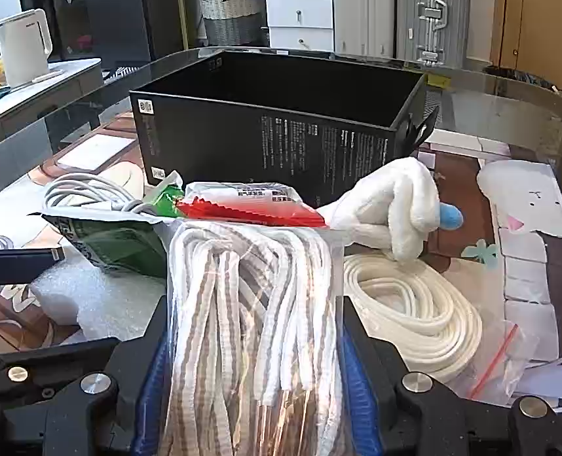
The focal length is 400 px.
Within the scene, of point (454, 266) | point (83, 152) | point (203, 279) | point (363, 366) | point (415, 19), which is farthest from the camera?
point (415, 19)

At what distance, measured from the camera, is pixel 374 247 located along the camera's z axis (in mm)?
181

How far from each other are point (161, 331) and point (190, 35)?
8.320ft

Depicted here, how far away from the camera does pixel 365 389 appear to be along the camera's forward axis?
8.0 centimetres

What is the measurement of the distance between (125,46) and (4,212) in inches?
92.34

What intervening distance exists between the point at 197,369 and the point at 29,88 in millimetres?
1153

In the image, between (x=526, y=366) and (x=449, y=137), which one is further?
(x=449, y=137)

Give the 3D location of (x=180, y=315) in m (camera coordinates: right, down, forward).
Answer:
(-0.027, 0.024, 0.106)

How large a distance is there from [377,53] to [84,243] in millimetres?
1913

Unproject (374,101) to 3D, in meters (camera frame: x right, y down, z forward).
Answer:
(0.070, -0.093, 0.281)

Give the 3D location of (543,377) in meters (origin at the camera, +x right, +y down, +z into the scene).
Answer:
(0.123, 0.071, 0.149)

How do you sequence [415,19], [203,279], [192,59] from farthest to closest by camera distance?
[415,19], [192,59], [203,279]

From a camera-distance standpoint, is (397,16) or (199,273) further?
(397,16)

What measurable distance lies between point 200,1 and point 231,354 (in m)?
2.293

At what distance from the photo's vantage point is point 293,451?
9.1 cm

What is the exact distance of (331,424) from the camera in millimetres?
89

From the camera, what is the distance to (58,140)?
374 millimetres

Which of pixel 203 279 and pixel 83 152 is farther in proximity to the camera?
pixel 83 152

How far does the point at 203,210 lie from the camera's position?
6.76 inches

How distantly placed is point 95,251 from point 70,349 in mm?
49

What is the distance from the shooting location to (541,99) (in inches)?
19.58

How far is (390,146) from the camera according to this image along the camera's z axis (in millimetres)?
182

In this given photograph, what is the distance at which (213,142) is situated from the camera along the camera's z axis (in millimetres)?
234
